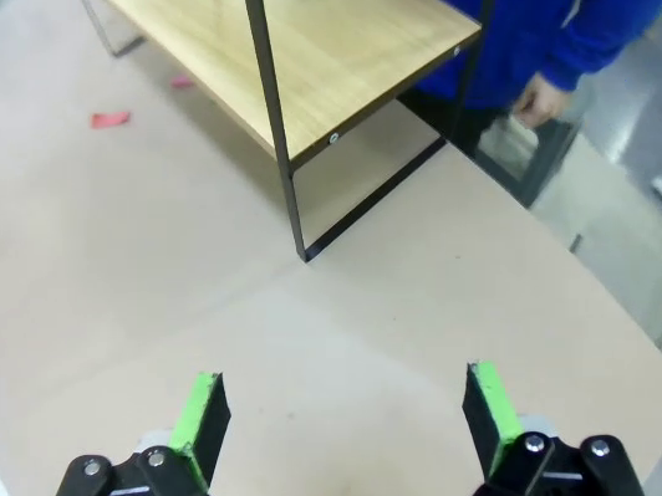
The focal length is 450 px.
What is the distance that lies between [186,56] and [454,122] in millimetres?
260

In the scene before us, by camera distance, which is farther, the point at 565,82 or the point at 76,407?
the point at 565,82

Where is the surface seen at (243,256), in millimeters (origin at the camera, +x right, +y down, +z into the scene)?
(-82, 8, 414)

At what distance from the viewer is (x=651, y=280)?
1191mm

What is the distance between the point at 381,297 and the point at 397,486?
16.7 cm

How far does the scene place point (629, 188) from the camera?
131.8 cm

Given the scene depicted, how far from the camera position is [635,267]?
120.7 centimetres

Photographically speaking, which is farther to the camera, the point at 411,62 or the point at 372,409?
the point at 372,409

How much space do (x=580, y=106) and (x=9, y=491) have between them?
4.492 ft

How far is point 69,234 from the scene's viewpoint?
0.425 metres

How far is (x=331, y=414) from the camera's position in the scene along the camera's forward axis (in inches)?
14.14

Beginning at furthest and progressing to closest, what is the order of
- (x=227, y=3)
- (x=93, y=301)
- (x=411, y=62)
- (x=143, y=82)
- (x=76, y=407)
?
(x=143, y=82) > (x=93, y=301) > (x=76, y=407) > (x=227, y=3) > (x=411, y=62)

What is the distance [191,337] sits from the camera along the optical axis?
0.385m

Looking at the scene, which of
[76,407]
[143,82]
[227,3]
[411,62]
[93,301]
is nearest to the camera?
[411,62]

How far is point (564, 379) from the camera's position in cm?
36.4

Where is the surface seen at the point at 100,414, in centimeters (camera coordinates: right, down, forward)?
(-21.3, 15.4, 35.6)

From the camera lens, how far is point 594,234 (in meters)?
1.252

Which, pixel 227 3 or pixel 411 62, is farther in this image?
pixel 227 3

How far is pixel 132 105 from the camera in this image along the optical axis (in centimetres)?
48.8

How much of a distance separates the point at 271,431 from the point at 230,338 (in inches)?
3.53

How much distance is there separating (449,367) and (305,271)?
0.510 feet

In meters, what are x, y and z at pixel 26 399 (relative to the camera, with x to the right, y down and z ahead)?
(-0.305, 0.152, 0.358)

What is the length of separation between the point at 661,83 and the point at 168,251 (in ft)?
6.975
